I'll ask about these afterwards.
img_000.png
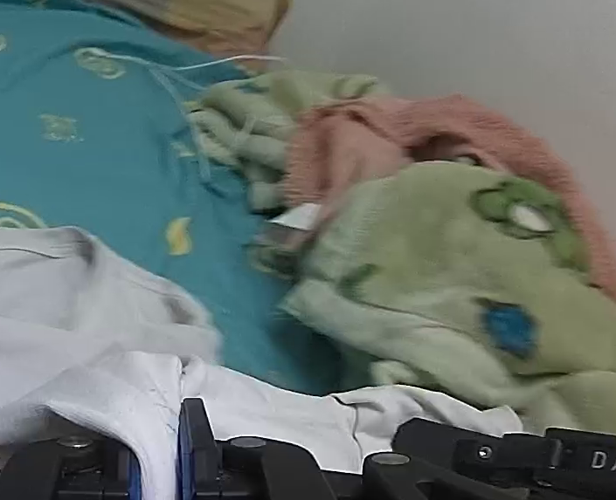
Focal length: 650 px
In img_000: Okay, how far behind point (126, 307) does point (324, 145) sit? Point (324, 145) is farther from the camera than point (126, 307) by 31.5 centimeters.
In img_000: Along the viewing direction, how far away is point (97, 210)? In camera coordinates, point (97, 210) has a depth of 66.3 centimeters.
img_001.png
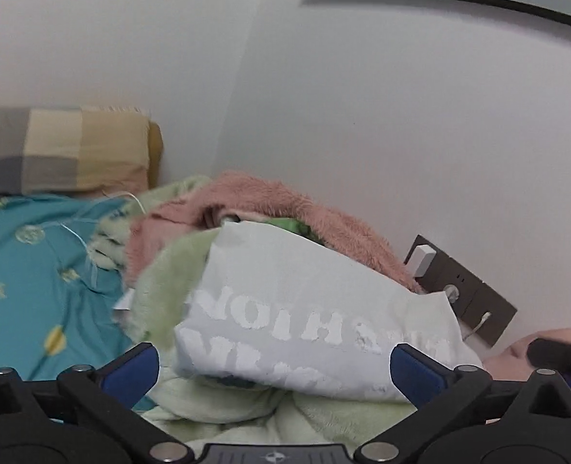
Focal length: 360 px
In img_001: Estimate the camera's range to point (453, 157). Point (453, 157) is at a depth of 65.4 centimeters.
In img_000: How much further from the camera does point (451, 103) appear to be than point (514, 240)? The front-to-back separation from point (514, 240) back to point (451, 103) is 20.7 centimeters.
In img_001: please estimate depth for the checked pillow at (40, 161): The range from the camera to the checked pillow at (40, 161) is 87.3 centimeters.
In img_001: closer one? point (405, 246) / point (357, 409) For point (405, 246) versus point (357, 409), closer to the camera is point (357, 409).
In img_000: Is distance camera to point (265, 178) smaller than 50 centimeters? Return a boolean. False
